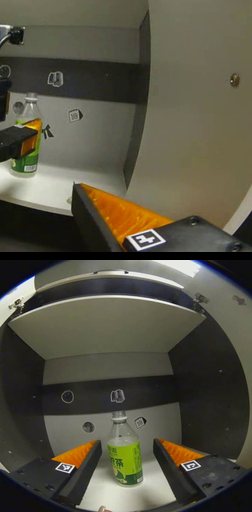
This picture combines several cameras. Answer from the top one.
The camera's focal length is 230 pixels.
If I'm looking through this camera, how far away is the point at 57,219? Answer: 622 mm
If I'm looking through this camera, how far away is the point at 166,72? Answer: 280 mm
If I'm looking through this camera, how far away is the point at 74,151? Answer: 592 mm
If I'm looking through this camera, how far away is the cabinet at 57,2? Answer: 395 mm
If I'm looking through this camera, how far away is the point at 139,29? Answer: 560 mm
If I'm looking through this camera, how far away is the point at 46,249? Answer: 486 mm
